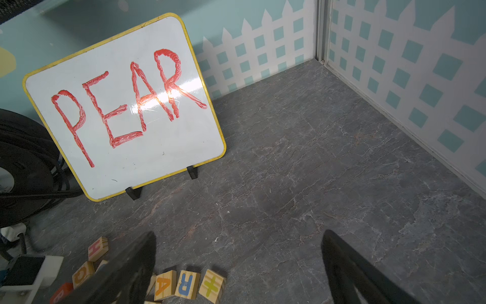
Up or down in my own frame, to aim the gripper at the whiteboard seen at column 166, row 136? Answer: down
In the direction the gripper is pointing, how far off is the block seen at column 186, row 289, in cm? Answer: 7.6
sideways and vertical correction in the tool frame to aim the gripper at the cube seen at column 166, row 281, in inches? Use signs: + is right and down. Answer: [-4.6, 8.3]
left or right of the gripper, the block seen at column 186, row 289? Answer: left
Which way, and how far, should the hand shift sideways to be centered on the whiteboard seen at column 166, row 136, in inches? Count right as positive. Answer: -6.4
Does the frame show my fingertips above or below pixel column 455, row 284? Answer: Above.
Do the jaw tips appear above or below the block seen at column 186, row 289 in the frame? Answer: Above.
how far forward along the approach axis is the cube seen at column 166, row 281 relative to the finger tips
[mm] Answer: 89
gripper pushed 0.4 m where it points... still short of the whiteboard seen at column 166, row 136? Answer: No.
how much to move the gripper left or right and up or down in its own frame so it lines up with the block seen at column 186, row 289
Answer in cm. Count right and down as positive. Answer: [-8.0, 20.4]
